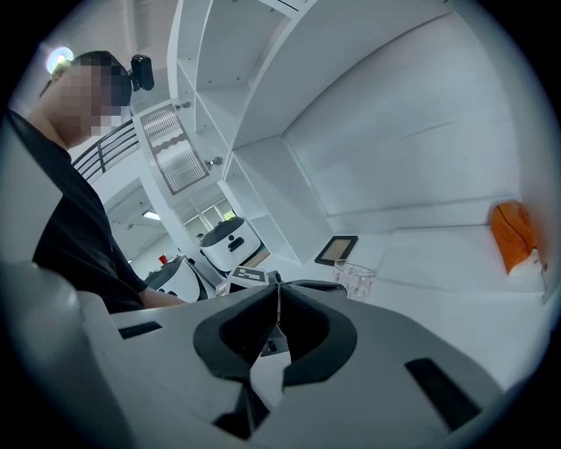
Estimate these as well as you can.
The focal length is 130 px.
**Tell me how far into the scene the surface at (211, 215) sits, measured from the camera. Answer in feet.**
~18.0 ft.

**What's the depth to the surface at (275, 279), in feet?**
~0.7 ft.

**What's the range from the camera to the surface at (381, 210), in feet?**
~1.3 ft.

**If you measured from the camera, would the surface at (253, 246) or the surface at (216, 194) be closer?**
The surface at (253, 246).

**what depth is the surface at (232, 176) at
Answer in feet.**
~2.1 ft.

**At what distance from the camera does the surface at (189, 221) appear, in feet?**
~16.4 ft.

